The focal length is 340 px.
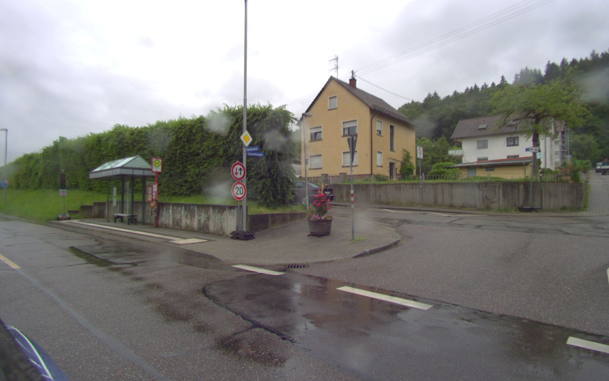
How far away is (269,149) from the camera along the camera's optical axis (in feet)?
42.1

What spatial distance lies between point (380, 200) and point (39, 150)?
131 feet

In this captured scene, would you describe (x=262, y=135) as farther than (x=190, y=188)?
No

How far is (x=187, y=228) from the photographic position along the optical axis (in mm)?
13260

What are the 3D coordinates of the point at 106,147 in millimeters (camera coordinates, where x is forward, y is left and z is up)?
(23018, 13551, 2872)

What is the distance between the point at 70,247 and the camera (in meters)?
10.4

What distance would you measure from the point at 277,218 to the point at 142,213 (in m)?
8.60

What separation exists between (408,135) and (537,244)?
28246 mm

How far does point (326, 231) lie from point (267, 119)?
196 inches

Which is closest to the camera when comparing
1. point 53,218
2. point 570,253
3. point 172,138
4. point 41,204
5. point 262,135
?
point 570,253

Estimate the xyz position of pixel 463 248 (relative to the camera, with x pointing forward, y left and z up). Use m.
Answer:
(8.03, -3.78, -1.35)

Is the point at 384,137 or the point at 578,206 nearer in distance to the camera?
the point at 578,206

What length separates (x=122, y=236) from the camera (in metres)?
12.3

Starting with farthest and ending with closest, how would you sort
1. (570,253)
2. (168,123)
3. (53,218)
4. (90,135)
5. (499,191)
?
(90,135)
(53,218)
(168,123)
(499,191)
(570,253)

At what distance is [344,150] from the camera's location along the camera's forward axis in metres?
30.9

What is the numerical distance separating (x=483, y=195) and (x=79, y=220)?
22.9 m

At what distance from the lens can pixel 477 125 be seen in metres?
57.7

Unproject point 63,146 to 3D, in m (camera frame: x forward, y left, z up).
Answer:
(29.59, 21.16, 3.78)

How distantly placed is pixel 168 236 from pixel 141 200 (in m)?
8.43

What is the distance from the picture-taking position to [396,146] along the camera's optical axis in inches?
1298

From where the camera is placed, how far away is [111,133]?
2274cm

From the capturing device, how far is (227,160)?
49.2ft

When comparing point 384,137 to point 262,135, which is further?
point 384,137
